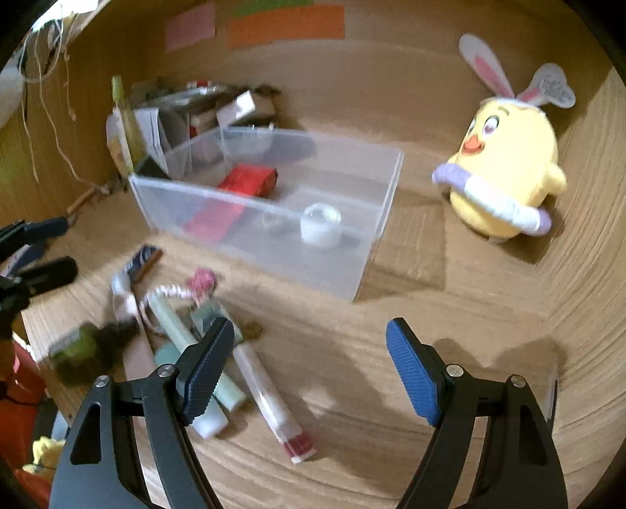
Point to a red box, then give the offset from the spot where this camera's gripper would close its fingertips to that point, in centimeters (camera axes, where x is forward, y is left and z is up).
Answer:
(247,180), offset (14.7, 7.5, 13.3)

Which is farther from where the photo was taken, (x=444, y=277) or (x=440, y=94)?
(x=440, y=94)

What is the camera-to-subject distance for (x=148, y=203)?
0.217m

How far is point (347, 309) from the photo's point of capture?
0.184 metres

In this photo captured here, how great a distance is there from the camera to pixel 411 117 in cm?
29.5

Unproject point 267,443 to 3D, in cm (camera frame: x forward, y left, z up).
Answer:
(11.3, 2.4, -11.0)

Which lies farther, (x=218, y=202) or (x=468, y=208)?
(x=468, y=208)

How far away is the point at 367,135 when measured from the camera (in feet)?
1.125

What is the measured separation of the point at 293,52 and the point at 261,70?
0.067 metres

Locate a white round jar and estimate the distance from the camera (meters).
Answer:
[321,225], 0.142 meters

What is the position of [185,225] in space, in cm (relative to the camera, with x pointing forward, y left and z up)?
(21.7, 12.3, 3.5)

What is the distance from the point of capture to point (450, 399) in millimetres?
57

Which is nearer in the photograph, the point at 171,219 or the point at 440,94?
the point at 171,219

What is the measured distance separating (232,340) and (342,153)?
9.26 inches

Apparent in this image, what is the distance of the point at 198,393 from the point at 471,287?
0.765ft

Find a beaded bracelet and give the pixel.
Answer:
(172, 292)

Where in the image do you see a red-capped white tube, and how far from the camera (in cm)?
(270,396), 12.6 cm

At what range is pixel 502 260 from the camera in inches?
8.57

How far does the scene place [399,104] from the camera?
28.8 centimetres

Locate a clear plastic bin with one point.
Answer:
[388,195]

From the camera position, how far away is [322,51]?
267 millimetres

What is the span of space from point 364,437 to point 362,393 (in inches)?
1.21

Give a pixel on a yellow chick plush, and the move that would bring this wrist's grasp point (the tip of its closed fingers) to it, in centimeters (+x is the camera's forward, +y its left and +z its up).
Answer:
(505, 168), offset (3.7, -19.3, 12.6)
